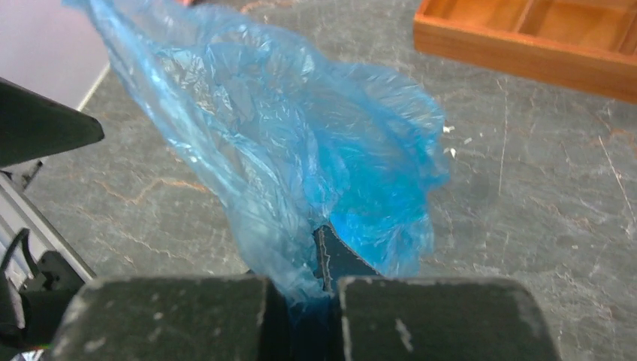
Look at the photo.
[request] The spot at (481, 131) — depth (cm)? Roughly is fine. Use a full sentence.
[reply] In this image, the depth of the spot at (481, 131) is roughly 30 centimeters.
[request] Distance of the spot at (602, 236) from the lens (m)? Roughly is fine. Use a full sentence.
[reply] The spot at (602, 236) appears at a camera distance of 0.25 meters.
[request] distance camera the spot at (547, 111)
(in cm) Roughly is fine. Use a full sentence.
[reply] Along the camera's viewing axis, the spot at (547, 111) is 29 centimeters out.
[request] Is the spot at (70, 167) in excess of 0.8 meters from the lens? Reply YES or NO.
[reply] NO
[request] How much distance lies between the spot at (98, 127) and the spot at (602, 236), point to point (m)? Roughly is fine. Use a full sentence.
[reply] Between the spot at (98, 127) and the spot at (602, 236), the distance is 0.37 meters.
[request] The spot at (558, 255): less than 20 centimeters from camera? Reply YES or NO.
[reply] NO
